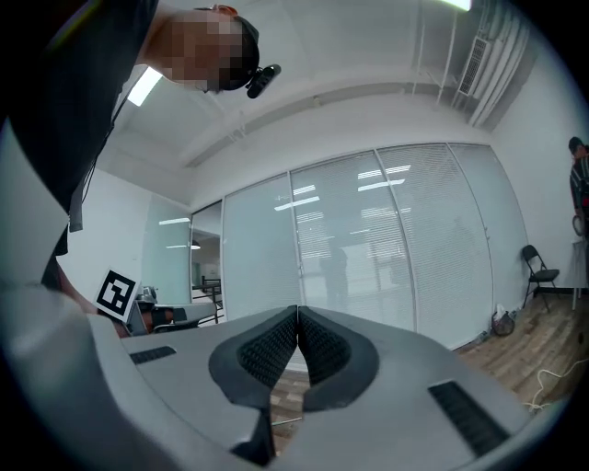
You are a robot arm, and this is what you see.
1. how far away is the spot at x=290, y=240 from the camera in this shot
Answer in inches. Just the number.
57.5
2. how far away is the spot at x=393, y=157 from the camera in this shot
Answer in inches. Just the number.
49.9
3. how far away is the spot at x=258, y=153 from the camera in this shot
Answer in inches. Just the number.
74.7
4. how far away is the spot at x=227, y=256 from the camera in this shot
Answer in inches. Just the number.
66.4
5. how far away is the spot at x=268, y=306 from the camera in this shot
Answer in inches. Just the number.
54.9
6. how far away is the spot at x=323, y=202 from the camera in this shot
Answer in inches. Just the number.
56.5
